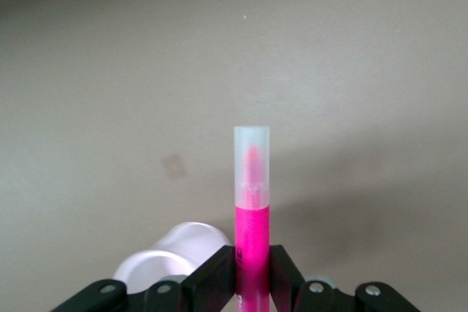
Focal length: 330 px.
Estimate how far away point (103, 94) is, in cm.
39.1
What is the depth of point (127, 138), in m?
0.391
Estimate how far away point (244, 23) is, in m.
0.364
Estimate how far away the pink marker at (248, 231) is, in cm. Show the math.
Actual size ≈ 1.5 cm
Edge pixels: (234, 231), (269, 231)
Size in the image = 269 - 234 = 35 px
Distance = focal length · actual size / size in the image = 330 · 1.5 / 35 = 14.1 cm
